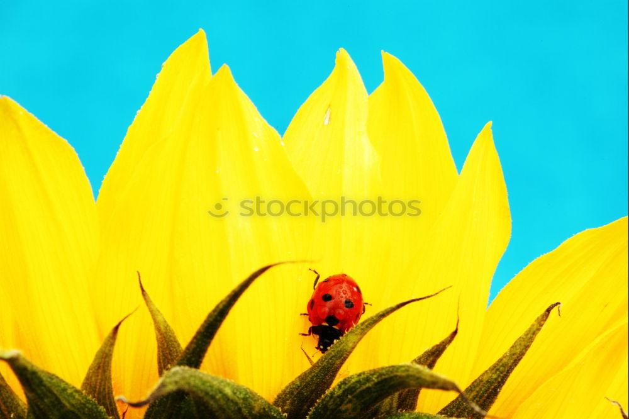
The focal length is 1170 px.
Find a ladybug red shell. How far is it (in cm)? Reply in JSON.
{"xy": [334, 308], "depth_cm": 11.6}
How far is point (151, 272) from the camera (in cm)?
10.6
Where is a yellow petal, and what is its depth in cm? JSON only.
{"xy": [201, 239], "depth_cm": 10.6}
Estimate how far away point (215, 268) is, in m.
0.106
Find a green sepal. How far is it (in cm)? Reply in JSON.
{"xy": [376, 390], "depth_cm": 9.5}
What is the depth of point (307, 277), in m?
0.111
